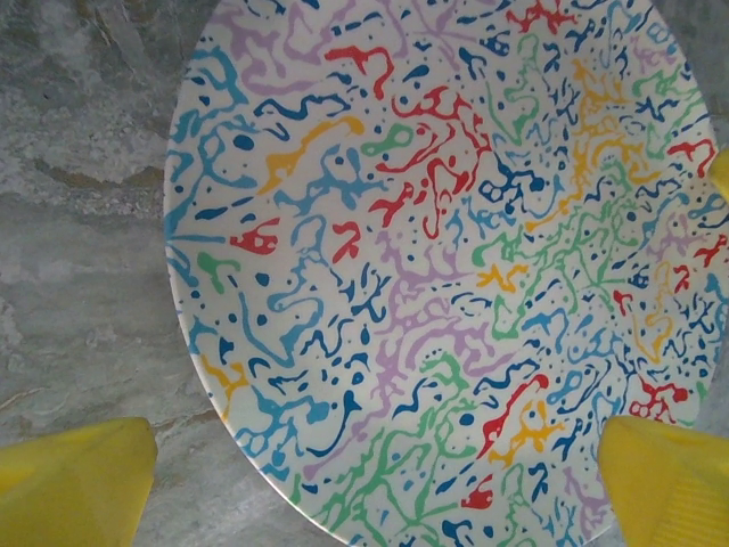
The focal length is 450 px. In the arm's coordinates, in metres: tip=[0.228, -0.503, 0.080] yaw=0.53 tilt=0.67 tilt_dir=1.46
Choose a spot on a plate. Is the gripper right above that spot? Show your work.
Plate: pixel (447, 215)
Where the gripper would land: (304, 397)
Gap right in the picture ≈ 0.053 m
Gap up in the picture ≈ 0.062 m
Picture right, in the arm's axes = (cos(yaw), sin(yaw)) = (cos(0.53), sin(0.53)) = (0.863, 0.506)
Picture up, in the arm's axes = (-sin(yaw), cos(yaw)) = (-0.506, 0.863)
Move = gap right * picture right + gap up * picture up = 0.053 * (0.863, 0.506) + 0.062 * (-0.506, 0.863) = (0.014, 0.080) m
Target = tip + move = (0.228, -0.503) + (0.014, 0.080) = (0.242, -0.423) m
Distance to move = sqrt(0.014^2 + 0.080^2) = 0.081 m
Lined up (within 0.02 m)? 0.081 >= 0.02, so no
